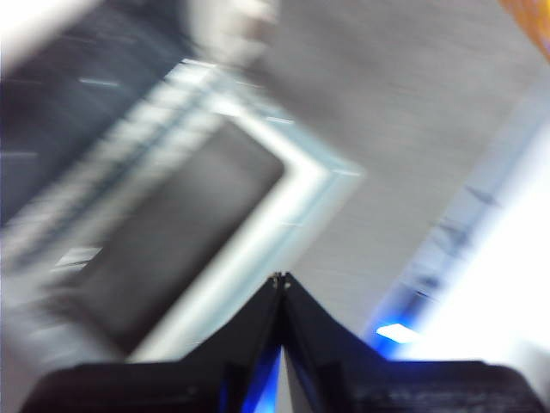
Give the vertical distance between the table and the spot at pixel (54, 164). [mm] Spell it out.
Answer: thirty millimetres
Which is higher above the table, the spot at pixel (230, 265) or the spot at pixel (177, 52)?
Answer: the spot at pixel (177, 52)
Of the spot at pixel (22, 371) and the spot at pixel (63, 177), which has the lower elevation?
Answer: the spot at pixel (22, 371)
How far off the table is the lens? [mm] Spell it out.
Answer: three hundred seventy-three millimetres
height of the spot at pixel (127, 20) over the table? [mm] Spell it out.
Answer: forty millimetres
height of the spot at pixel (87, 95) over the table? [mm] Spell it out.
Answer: thirty-four millimetres
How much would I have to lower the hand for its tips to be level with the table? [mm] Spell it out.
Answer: two hundred forty-seven millimetres
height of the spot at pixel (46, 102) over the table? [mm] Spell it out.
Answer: thirty-five millimetres
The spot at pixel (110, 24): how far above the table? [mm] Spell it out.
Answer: thirty-eight millimetres
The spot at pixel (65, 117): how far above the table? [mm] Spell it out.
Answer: thirty-four millimetres
